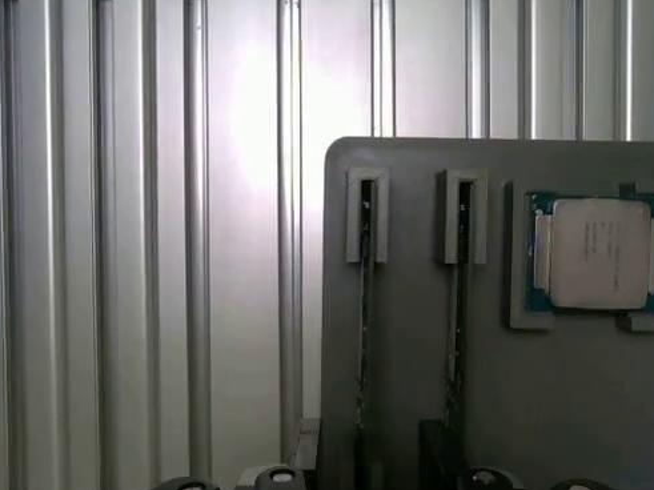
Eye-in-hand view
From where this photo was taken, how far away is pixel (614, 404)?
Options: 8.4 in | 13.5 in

8.4 in

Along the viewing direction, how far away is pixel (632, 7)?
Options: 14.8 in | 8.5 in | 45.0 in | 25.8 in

8.5 in

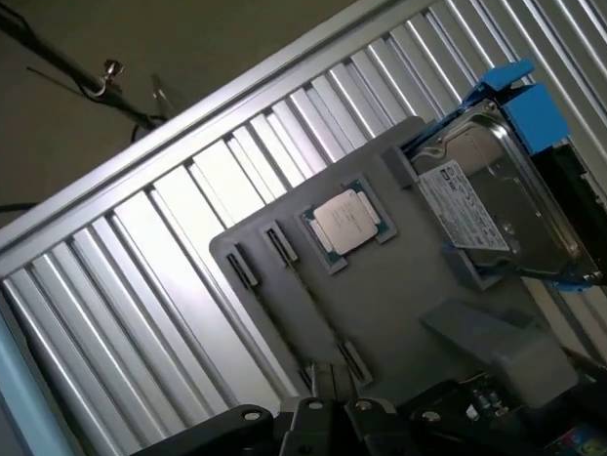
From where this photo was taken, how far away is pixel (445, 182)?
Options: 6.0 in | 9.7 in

9.7 in

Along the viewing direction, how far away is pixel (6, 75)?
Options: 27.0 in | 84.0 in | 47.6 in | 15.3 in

47.6 in

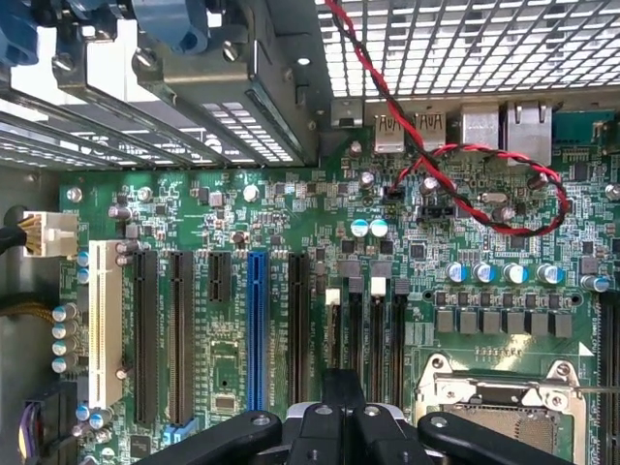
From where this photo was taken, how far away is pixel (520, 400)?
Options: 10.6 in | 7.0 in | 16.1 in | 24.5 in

7.0 in

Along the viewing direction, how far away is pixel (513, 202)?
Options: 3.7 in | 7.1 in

7.1 in

